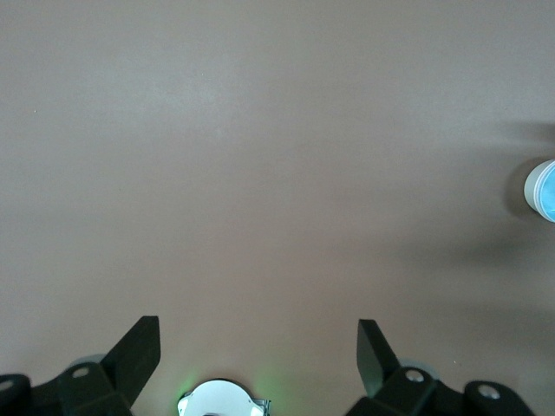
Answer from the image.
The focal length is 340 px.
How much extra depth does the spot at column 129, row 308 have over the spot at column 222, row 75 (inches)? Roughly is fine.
4
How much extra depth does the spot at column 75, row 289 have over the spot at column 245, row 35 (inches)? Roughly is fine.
5
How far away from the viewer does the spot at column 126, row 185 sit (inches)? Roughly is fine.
25
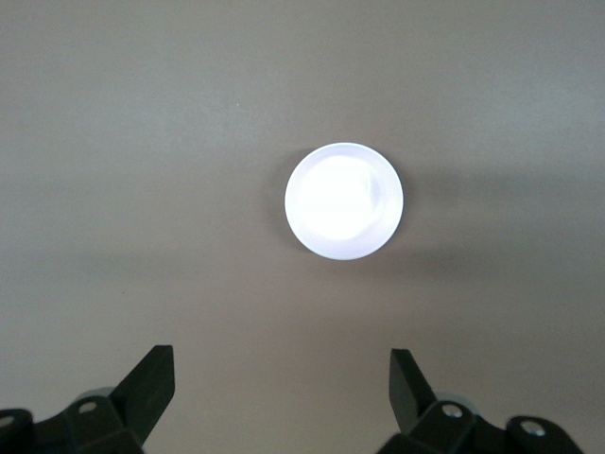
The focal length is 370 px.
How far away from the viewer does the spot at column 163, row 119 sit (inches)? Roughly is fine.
16
